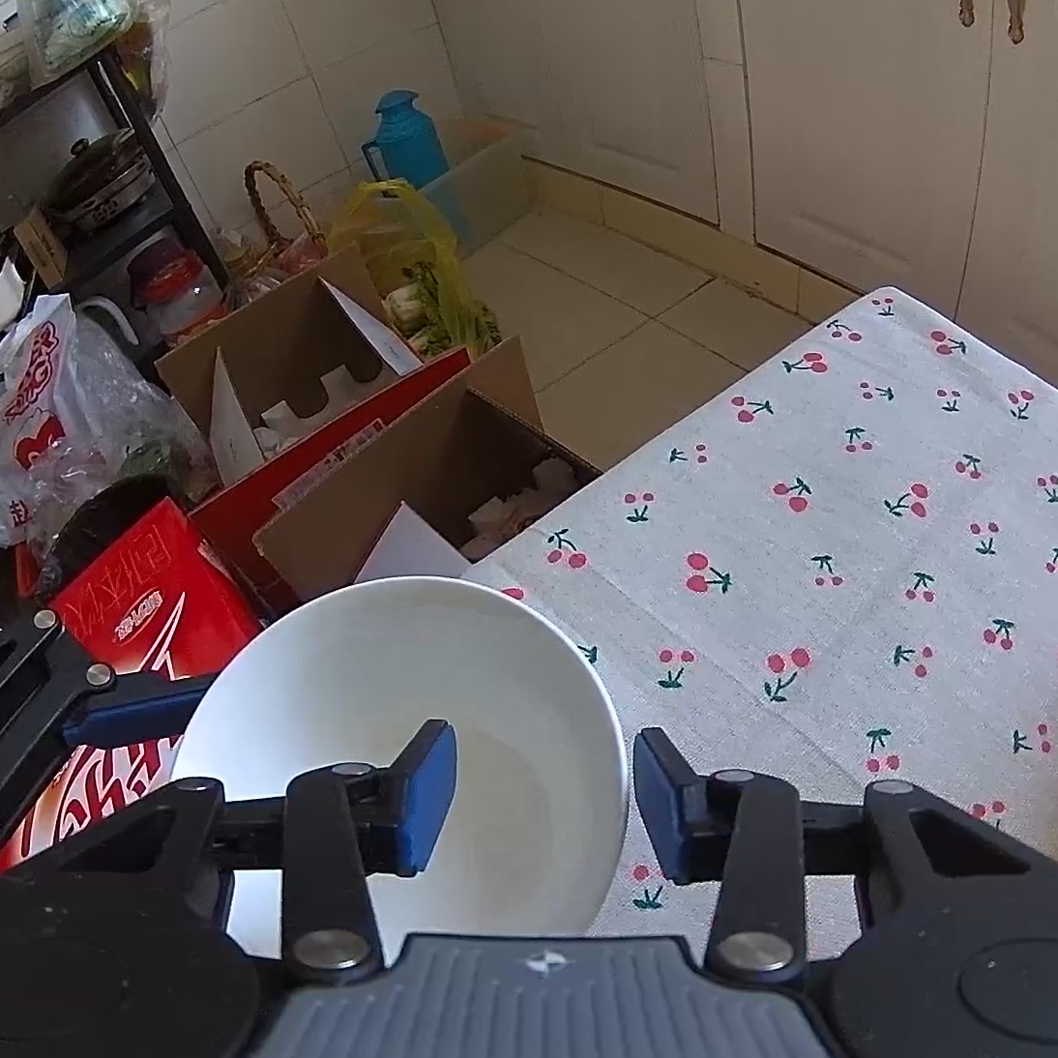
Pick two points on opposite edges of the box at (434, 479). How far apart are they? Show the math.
Real size ≈ 25.9 cm
Endpoints: (280, 573), (537, 417)
Apparent size = √((537 - 280)² + (573 - 417)²) = 301 px
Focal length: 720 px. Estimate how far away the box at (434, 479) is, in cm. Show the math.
Distance = focal length · real size / apparent size = 720 · 25.9 / 301 = 62.0 cm
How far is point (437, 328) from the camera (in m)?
1.045
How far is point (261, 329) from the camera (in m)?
0.823
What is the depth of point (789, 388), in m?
0.261
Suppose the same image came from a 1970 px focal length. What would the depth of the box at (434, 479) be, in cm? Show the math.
Distance = focal length · real size / apparent size = 1970 · 25.9 / 301 = 169.5 cm
